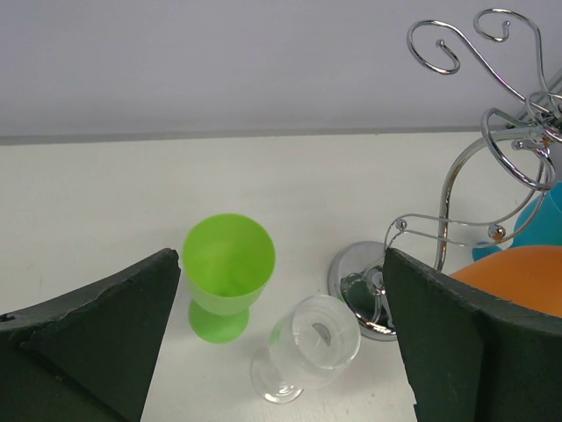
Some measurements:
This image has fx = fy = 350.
Where along the depth axis is the surface at (285, 371), counting from the camera?

About 28.6 cm

I'd like the distance from the camera to the surface at (222, 252).

About 36.3 cm

What is the distance between the camera and the surface at (366, 332)?

About 45.8 cm

